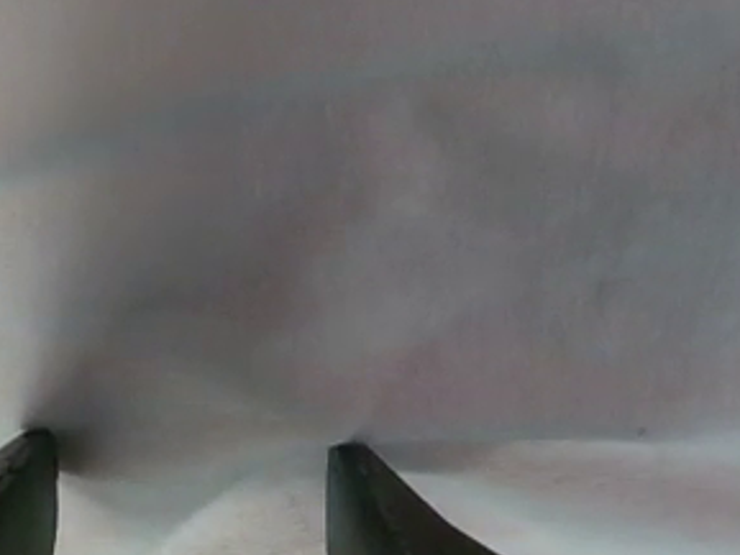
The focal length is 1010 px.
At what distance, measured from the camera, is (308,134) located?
0.110 meters

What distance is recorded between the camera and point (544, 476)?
0.515ft

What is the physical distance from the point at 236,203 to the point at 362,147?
16 millimetres

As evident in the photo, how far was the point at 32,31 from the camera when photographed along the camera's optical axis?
99 mm

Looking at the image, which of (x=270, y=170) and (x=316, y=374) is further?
(x=316, y=374)

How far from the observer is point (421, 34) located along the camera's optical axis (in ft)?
0.339

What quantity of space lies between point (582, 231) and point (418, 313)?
22 mm

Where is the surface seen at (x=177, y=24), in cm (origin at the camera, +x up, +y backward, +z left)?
(2.5, -10.0, 1.9)

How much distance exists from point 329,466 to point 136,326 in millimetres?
41

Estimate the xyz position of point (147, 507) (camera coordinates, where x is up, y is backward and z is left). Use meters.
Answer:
(-0.037, -0.158, 0.036)

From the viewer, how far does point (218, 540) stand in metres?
0.166

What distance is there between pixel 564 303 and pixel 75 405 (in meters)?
0.068

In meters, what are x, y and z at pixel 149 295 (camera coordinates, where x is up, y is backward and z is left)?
(-0.002, -0.125, 0.028)

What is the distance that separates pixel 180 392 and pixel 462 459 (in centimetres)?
4.4

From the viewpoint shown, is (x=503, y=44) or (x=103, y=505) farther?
(x=103, y=505)

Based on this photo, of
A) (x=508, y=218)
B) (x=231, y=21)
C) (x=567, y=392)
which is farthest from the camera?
(x=567, y=392)

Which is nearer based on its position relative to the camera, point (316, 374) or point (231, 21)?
point (231, 21)

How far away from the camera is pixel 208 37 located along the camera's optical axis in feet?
0.333

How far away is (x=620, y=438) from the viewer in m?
0.151

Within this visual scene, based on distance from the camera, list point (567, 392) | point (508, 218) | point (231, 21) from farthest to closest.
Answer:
point (567, 392) > point (508, 218) > point (231, 21)

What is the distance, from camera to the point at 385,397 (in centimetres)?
14.2

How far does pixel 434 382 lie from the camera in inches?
5.53

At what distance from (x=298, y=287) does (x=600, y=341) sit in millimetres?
40
